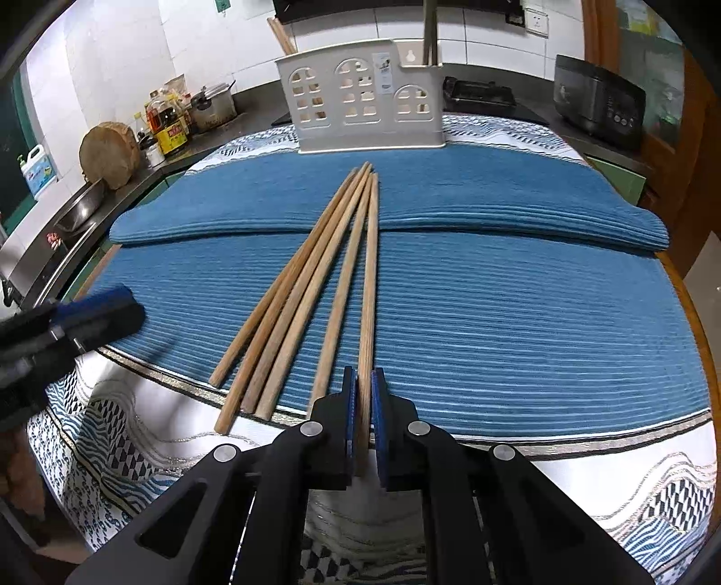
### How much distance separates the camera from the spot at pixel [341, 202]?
21.6 centimetres

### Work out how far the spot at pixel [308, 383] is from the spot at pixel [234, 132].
90.1 centimetres

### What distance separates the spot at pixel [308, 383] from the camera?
13.7 centimetres

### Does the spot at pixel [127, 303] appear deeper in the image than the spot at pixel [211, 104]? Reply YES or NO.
NO

